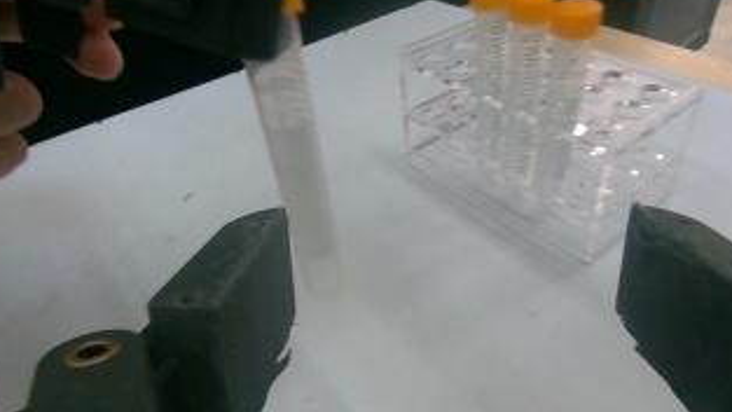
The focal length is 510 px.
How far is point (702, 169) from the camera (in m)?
0.33
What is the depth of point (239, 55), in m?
0.13
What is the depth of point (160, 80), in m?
0.52
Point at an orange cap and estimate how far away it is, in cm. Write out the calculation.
Location: (576, 12)
Edge pixels: (553, 18), (602, 18)
Size in pixels = 602 - 553 = 49 px
Actual size ~ 2.0 cm
Depth = focal length * actual size / size in pixels = 510 * 2.0 / 49 = 20.8 cm
